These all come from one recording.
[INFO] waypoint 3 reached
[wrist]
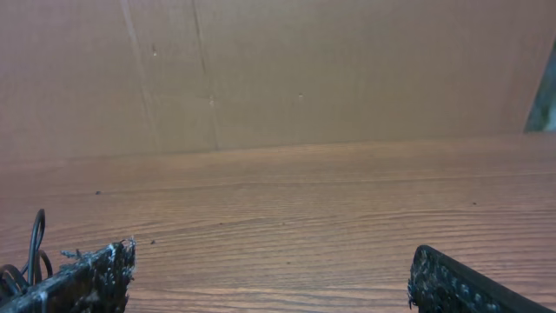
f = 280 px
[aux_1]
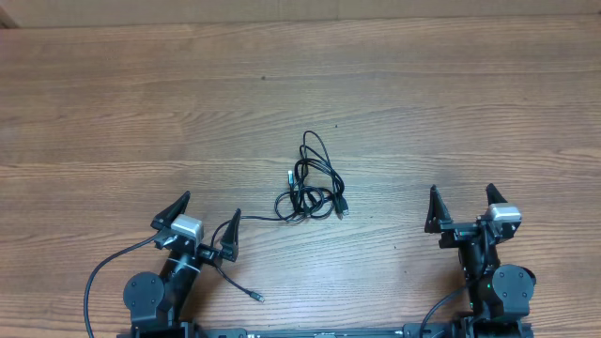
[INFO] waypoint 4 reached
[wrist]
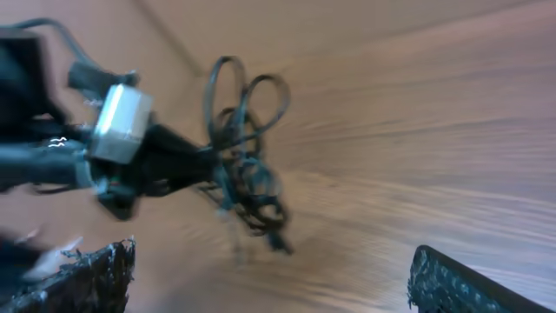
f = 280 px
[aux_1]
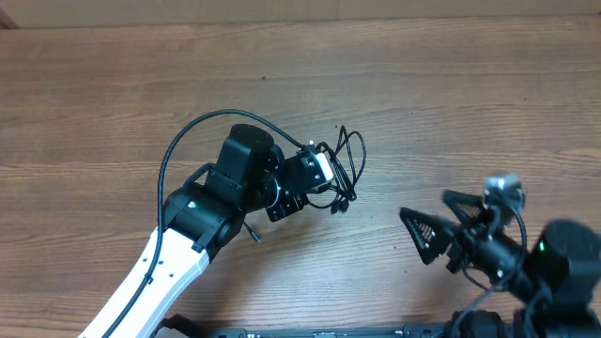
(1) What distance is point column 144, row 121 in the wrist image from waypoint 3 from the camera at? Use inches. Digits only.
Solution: 25.0
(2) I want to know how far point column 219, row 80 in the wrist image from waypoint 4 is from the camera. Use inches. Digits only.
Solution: 37.8
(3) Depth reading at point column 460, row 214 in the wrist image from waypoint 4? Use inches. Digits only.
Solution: 13.4
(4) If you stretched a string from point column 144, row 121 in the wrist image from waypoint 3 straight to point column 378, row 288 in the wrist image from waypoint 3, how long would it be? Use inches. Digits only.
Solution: 22.5
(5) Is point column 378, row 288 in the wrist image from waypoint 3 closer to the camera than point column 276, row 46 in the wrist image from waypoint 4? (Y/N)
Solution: Y
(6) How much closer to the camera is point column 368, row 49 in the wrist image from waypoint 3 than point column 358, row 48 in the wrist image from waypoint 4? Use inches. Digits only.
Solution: 4.3
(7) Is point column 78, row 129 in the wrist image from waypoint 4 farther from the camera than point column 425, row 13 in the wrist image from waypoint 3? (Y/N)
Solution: N
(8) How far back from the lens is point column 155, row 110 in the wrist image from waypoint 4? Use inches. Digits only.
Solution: 41.0
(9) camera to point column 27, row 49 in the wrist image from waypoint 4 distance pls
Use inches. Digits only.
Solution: 8.0
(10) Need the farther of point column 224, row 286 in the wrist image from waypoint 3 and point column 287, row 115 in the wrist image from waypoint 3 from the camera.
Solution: point column 287, row 115 in the wrist image from waypoint 3
